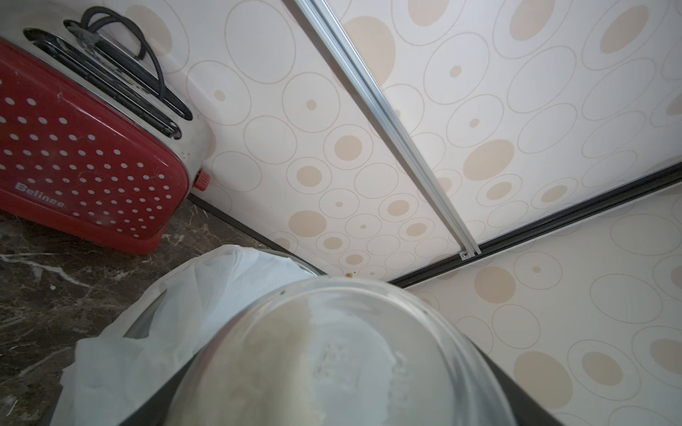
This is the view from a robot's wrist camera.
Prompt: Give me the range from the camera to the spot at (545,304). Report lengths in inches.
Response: 24.2 in.

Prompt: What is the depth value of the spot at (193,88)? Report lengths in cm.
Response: 40.2 cm.

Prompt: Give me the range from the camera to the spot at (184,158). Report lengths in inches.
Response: 12.9 in.

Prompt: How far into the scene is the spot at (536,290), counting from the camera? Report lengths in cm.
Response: 64.0 cm.

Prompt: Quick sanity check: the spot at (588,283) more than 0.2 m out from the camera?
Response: Yes.

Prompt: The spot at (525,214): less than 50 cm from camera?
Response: No.

